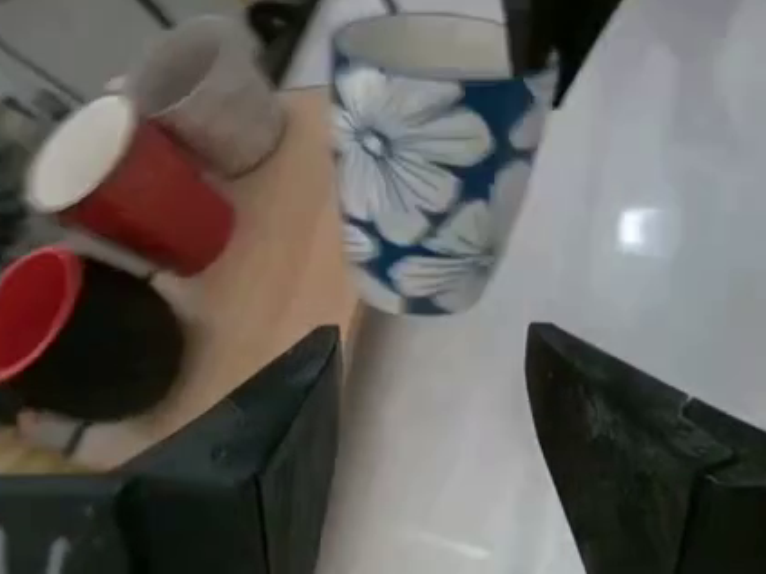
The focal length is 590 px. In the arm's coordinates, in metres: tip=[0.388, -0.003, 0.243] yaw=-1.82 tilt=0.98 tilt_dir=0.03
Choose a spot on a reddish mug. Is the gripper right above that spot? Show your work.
Reddish mug: at (114, 178)
Where the gripper would land: (588, 531)
Error right in the picture ~ -0.231 m
Error up in the picture ~ 0.193 m
Picture right, in the arm's axes = (cos(yaw), sin(yaw)) = (cos(-1.82), sin(-1.82)) = (-0.247, -0.969)
Picture up, in the arm's axes = (-sin(yaw), cos(yaw)) = (0.969, -0.247)
Move = error right * picture right + error up * picture up = -0.231 * (-0.247, -0.969) + 0.193 * (0.969, -0.247) = (0.244, 0.176) m
Target = tip + move = (0.388, -0.003) + (0.244, 0.176) = (0.632, 0.173) m
Distance to move = sqrt(0.244**2 + 0.176**2) = 0.301 m
Lined up (within 0.02 m)? 0.301 >= 0.02, so no
